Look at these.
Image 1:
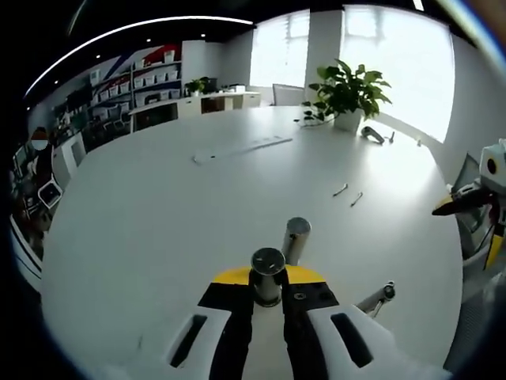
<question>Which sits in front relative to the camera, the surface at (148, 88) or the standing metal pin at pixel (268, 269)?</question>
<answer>It's the standing metal pin at pixel (268, 269).</answer>
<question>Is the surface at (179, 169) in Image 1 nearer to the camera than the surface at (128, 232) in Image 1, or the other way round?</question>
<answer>The surface at (128, 232) in Image 1 is the nearer one.</answer>
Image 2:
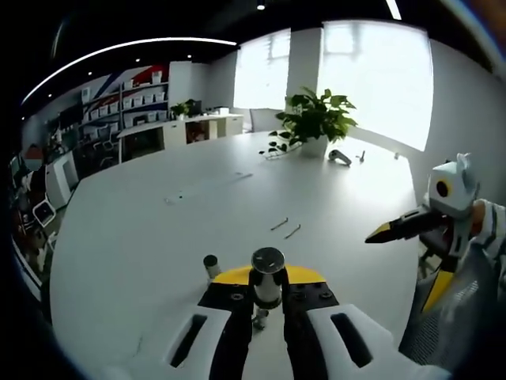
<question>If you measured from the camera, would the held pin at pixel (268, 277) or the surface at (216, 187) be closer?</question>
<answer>Going with the held pin at pixel (268, 277).</answer>
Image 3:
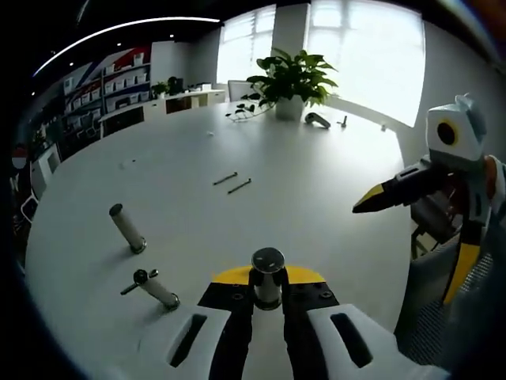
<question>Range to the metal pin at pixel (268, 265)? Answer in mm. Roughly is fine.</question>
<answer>I'd say 95mm.</answer>
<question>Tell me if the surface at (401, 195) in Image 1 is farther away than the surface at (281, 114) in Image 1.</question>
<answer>nope</answer>
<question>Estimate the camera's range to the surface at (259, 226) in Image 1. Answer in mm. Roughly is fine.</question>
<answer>Roughly 214mm.</answer>
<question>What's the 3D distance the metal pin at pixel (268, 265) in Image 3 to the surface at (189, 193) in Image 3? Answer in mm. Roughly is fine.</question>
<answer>Somewhere around 209mm.</answer>
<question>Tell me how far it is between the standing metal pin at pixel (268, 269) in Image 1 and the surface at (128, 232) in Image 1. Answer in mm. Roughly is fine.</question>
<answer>Estimated: 216mm.</answer>
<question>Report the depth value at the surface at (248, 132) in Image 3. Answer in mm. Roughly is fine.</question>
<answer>The depth is 517mm.</answer>
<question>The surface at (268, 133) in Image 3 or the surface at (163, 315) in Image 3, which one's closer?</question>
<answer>The surface at (163, 315) in Image 3 is closer.</answer>
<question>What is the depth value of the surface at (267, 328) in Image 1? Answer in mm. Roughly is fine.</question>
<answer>About 114mm.</answer>
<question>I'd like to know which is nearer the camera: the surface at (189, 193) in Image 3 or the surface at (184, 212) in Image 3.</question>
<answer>That would be the surface at (184, 212) in Image 3.</answer>
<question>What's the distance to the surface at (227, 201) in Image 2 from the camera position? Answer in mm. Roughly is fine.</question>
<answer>I'd say 429mm.</answer>
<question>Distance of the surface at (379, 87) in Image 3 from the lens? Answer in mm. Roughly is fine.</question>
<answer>The surface at (379, 87) in Image 3 sits about 1450mm away.</answer>
